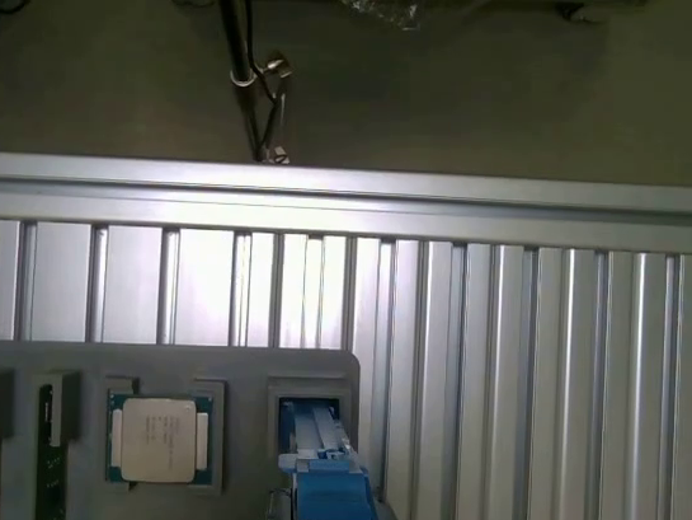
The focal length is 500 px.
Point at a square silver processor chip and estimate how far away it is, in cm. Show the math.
Position in the image: (156, 425)
Endpoints: (158, 398), (158, 482)
Span in the image = 482 - 398 = 84 px
Physical span ≈ 4.2 cm
Distance = focal length * physical span / span in the image = 500 * 4.2 / 84 = 25.0 cm
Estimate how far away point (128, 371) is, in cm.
26.3
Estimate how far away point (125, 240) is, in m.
0.274
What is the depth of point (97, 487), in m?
0.261
